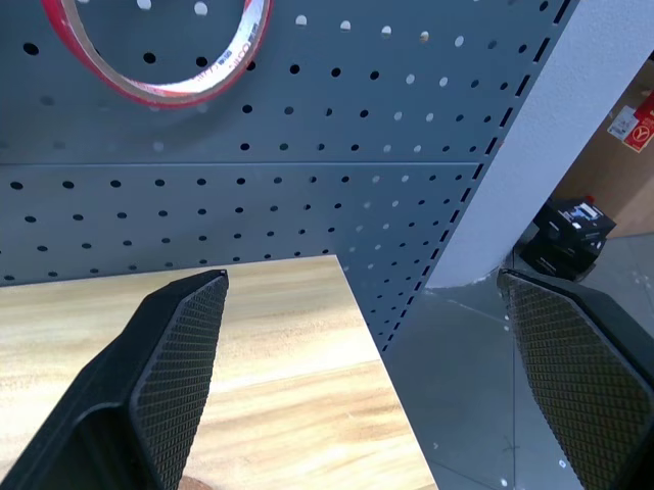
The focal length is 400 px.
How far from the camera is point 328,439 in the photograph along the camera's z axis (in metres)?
0.230

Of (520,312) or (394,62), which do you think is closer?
(520,312)

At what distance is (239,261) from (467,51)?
217mm

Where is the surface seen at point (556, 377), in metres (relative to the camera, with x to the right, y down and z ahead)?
(0.048, 0.027, 0.081)

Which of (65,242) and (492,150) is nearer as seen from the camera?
(65,242)

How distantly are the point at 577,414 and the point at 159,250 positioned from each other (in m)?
0.268

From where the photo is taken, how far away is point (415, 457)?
22.9 cm

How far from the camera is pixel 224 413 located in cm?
23.2

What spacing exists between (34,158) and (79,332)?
0.108 metres

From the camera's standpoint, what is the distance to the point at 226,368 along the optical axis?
252 mm

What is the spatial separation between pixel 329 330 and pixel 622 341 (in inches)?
9.11

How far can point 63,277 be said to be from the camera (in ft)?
0.900

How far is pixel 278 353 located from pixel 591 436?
0.214 m

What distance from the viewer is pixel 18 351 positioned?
0.236 m

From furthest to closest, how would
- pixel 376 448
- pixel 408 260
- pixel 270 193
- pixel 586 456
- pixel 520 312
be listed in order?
pixel 408 260
pixel 270 193
pixel 376 448
pixel 520 312
pixel 586 456

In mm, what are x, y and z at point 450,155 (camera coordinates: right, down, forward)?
(101, -70, 318)

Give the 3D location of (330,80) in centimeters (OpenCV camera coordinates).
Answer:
(0.5, -9.6, 23.5)

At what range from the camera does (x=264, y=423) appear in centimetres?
23.1

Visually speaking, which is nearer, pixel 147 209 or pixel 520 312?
pixel 520 312

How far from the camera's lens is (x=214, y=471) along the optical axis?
208 millimetres

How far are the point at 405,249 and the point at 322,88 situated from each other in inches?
8.17

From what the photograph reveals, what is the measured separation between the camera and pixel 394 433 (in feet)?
0.784

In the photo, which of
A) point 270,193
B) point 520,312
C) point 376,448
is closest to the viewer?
point 520,312
